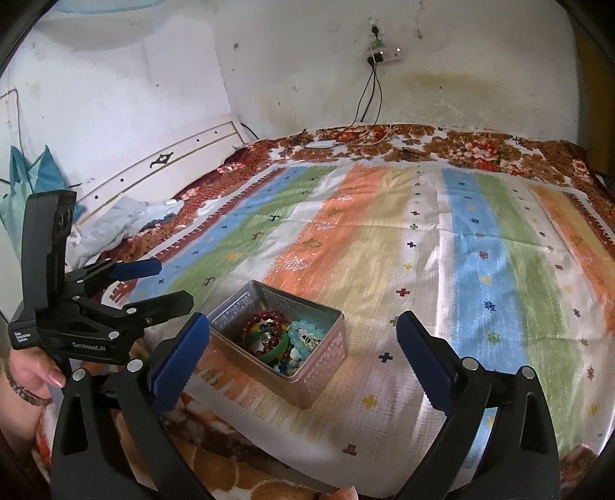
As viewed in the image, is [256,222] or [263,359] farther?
[256,222]

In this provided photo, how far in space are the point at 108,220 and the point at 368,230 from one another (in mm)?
914

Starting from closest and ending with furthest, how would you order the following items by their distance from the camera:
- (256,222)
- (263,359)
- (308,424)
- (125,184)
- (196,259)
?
(308,424) < (263,359) < (196,259) < (256,222) < (125,184)

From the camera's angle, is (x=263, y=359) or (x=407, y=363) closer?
(x=407, y=363)

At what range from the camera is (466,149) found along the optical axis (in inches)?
29.22

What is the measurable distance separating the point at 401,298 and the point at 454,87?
107.5 centimetres

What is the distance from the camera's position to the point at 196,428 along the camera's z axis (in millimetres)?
167

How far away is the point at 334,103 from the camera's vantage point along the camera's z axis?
106.1 cm

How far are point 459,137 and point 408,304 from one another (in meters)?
0.931

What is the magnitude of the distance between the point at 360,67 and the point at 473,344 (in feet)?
3.954

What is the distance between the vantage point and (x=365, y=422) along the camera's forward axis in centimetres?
18.4

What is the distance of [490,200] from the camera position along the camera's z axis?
1.551 ft

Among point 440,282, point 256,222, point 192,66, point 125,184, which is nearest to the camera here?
point 440,282

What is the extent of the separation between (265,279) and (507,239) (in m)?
0.490

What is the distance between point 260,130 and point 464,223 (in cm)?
132.7

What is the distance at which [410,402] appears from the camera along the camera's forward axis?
187mm

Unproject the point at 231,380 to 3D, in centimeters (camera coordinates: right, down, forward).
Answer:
(-9.3, 15.9, 25.3)

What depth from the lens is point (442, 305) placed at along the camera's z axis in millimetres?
284

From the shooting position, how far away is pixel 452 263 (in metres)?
0.344

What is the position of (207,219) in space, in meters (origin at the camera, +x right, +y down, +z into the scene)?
(-0.314, -0.105, 0.699)

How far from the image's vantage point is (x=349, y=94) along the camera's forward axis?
992 mm

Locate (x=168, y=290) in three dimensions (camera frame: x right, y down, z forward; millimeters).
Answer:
(-282, 79, 421)

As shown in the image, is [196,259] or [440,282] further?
[196,259]
